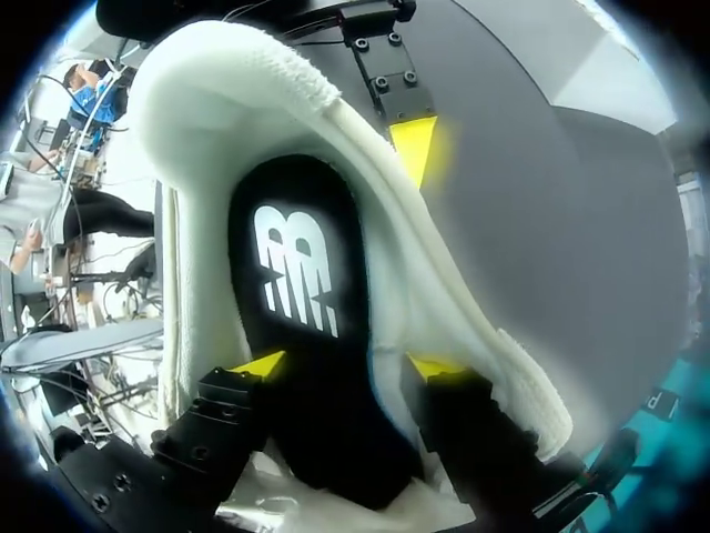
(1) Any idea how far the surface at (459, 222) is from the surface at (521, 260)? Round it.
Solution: 4 cm
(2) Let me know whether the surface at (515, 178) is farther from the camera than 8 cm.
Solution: yes
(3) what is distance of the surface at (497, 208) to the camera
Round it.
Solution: 11 cm
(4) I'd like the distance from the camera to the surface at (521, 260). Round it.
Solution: 11 cm
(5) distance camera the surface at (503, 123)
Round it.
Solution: 10 cm
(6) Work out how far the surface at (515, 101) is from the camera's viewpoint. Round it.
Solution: 10 cm
